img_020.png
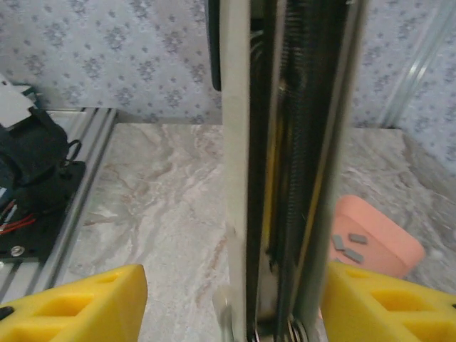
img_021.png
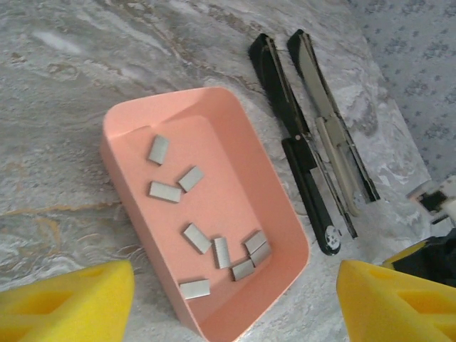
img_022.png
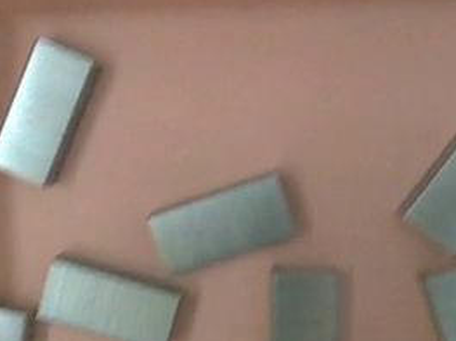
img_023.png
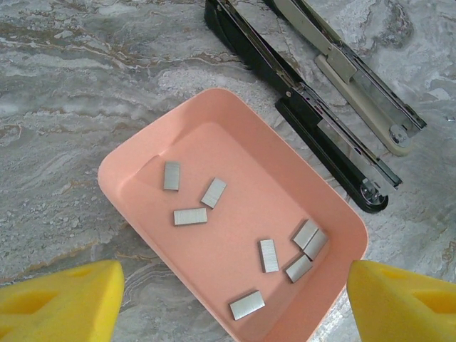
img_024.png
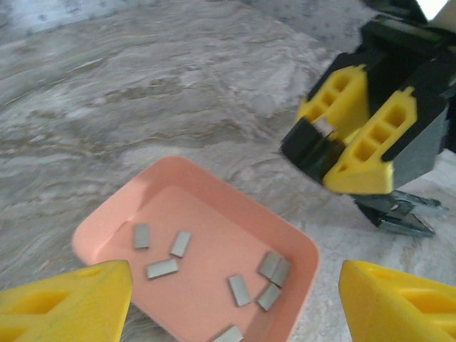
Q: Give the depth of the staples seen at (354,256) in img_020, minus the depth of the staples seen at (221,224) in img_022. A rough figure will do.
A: 27 centimeters
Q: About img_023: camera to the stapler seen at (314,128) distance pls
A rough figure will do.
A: 28 centimeters
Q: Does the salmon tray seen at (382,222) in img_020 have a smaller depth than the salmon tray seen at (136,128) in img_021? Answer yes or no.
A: no
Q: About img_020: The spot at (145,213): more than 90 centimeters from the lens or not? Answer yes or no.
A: no
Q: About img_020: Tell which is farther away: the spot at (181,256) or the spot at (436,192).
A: the spot at (436,192)
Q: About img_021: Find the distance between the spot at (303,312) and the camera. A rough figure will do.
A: 29 centimeters
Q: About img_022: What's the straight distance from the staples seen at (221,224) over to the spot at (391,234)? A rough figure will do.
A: 3 centimeters
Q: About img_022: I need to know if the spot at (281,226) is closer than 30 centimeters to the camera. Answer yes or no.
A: yes
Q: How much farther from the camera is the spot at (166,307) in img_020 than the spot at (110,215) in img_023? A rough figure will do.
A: 11 centimeters
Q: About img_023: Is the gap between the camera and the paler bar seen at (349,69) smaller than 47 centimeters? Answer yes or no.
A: yes
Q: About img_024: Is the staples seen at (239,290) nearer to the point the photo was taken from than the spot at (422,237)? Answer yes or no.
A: yes
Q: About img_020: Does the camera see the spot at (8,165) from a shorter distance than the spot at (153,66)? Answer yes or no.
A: yes
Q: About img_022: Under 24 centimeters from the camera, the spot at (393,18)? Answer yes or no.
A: yes
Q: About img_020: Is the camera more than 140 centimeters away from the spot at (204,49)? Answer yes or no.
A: no
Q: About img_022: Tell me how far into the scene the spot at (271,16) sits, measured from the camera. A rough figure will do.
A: 13 centimeters
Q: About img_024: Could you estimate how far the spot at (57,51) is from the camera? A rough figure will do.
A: 43 centimeters
